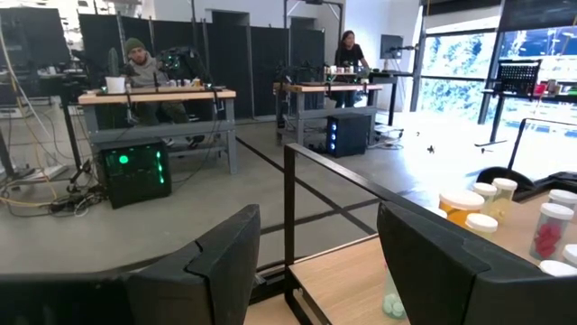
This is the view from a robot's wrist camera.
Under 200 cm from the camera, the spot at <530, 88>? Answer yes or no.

No

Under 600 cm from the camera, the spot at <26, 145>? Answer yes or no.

Yes

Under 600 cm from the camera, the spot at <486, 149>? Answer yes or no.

Yes

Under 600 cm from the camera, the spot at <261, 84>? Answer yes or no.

Yes

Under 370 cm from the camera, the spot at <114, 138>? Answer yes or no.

Yes

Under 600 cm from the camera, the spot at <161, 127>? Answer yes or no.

Yes

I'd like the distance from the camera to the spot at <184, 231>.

That's 194 cm.

